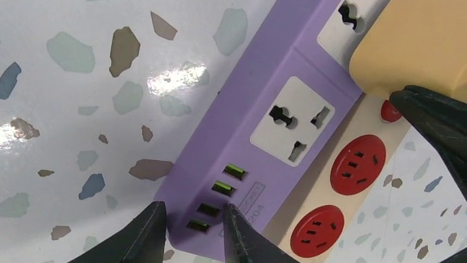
Q1. If the gripper sweeps from the far right of the camera view to the far left, does it pass the yellow plug before or after passing its current position?
A1. before

Q2. If the arm drove the camera straight at either of the beige power strip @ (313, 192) or the yellow plug at the same speed, which would leave more time to stop before impact?
A2. the beige power strip

Q3. If a cover slid in from the right edge of the image, would the yellow plug be hidden before or after the beige power strip?
A3. before

Q4. Scanning this image left to right, as in English, would you reach the beige power strip after or before the centre?
A4. after

Q5. With only the camera's flash lighting them and equally reflective surfaces, which should I tell someone will look dimmer, the beige power strip or the yellow plug?
A5. the beige power strip

Q6. Ranked by vertical place in the image, with rank 1 nearest the top edge, which of the yellow plug or the beige power strip has the lower-numbered rank?
A6. the yellow plug

